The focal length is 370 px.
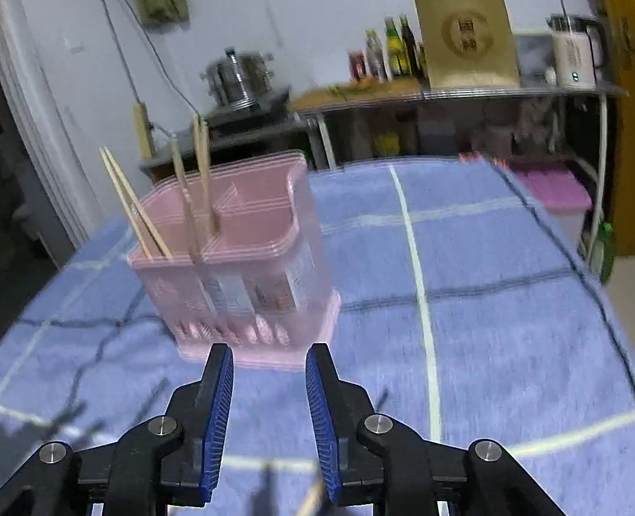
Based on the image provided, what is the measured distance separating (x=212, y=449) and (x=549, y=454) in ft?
0.697

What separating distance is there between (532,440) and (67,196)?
1.409m

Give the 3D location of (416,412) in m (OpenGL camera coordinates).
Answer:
(0.069, -0.103, -0.226)

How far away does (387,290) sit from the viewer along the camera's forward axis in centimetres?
34.0

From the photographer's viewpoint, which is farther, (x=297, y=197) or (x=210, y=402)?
(x=297, y=197)

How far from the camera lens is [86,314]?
0.418m

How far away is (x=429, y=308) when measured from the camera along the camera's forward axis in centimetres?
30.6

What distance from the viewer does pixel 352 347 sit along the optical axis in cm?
29.0

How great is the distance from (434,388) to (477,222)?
233mm

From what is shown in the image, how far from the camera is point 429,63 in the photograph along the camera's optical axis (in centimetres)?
99.1

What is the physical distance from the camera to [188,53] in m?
1.497

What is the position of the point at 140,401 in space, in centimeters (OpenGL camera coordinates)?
(-15.3, -12.9, -27.8)

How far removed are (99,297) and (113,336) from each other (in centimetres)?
11.7

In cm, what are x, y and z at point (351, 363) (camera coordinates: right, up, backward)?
(2.7, -8.2, -27.7)

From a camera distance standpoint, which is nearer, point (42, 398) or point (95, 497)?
point (95, 497)

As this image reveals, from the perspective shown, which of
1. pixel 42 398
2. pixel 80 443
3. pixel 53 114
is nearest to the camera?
pixel 80 443

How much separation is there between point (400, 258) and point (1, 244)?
3716 mm

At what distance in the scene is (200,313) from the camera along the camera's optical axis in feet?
0.926

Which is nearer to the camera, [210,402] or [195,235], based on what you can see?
[210,402]

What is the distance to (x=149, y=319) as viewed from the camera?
0.379 metres

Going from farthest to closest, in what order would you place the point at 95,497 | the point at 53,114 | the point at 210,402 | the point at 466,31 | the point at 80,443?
1. the point at 53,114
2. the point at 466,31
3. the point at 80,443
4. the point at 210,402
5. the point at 95,497

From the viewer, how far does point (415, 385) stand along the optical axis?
24.5 cm

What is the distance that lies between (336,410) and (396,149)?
148.6cm
